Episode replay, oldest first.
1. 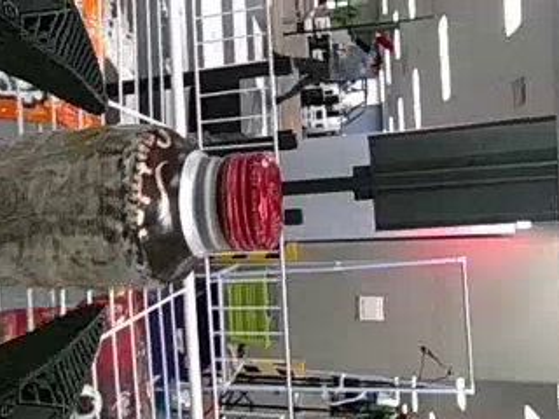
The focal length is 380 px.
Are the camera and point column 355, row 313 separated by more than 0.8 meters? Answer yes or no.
yes
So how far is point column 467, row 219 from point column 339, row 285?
0.86 meters
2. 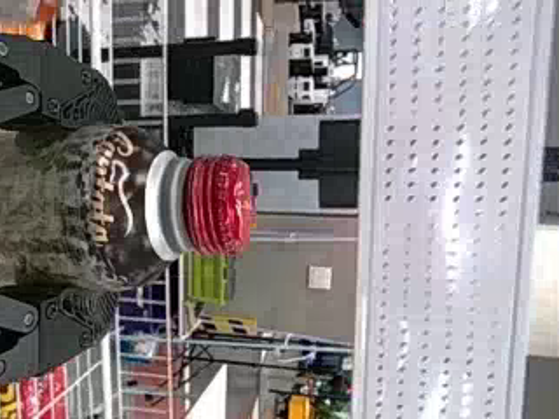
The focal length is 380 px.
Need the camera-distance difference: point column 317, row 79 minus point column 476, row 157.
7.81 meters
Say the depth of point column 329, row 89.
8.23 meters
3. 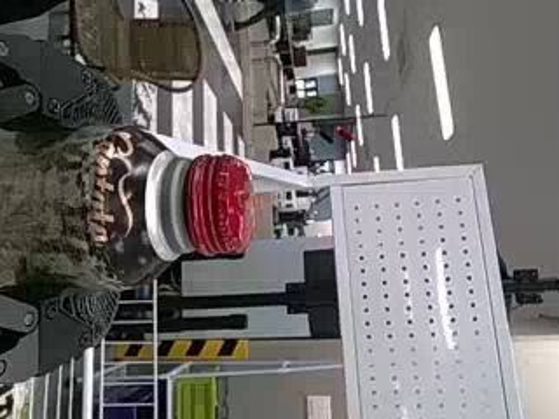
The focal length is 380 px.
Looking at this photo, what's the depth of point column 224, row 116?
5.23 meters
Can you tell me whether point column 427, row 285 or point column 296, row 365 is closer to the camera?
point column 427, row 285
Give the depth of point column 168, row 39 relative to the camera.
1.75 meters
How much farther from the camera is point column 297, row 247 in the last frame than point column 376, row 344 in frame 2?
1.75 meters
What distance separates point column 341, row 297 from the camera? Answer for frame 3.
0.48 meters
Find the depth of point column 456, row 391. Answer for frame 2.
0.46 meters
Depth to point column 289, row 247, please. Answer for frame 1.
1.99 meters
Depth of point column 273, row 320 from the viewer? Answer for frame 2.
2.17 meters
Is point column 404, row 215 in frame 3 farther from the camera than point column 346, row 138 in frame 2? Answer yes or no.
no
